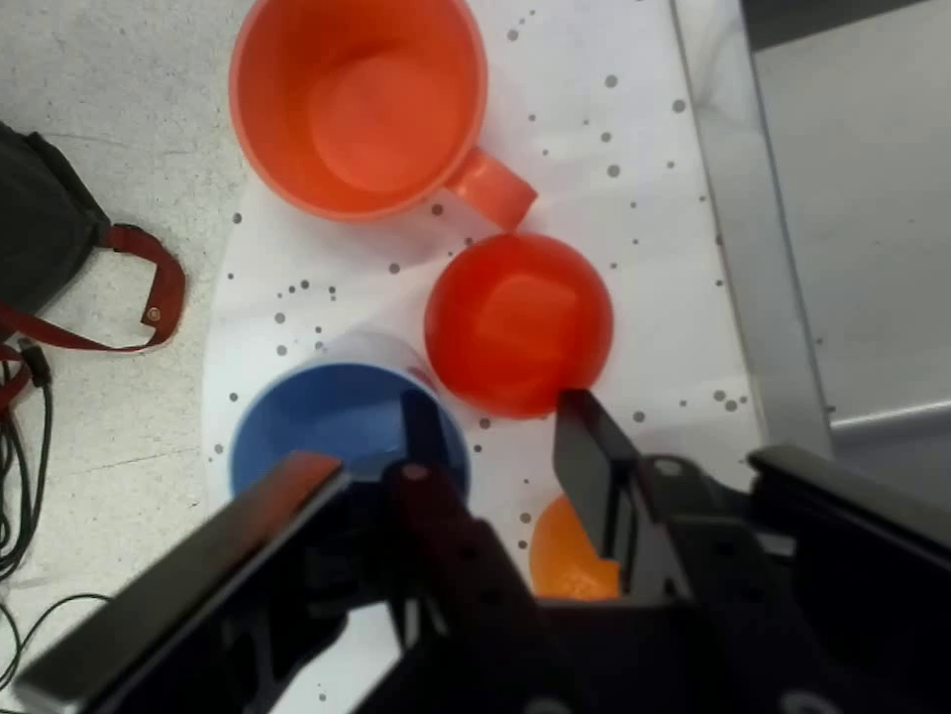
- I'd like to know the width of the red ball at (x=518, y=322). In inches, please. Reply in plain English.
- The true width of the red ball at (x=518, y=322) is 1.8 inches.
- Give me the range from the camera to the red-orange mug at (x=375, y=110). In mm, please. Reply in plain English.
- The red-orange mug at (x=375, y=110) is at a depth of 194 millimetres.
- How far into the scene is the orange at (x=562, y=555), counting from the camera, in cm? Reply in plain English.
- From the lens, the orange at (x=562, y=555) is about 17.7 centimetres away.
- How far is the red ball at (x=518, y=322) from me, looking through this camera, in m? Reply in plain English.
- From where the picture was taken, the red ball at (x=518, y=322) is about 0.166 metres away.
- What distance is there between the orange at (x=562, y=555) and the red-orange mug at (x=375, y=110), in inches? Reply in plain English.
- Straight-line distance, the orange at (x=562, y=555) to the red-orange mug at (x=375, y=110): 4.9 inches.
